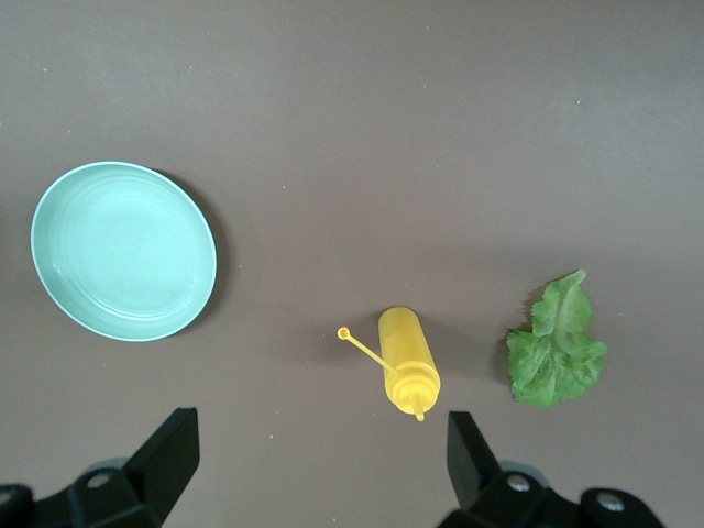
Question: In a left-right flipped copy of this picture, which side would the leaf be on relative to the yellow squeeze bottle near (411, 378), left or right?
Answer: left

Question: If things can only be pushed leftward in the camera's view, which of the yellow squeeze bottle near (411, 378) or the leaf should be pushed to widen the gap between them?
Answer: the yellow squeeze bottle

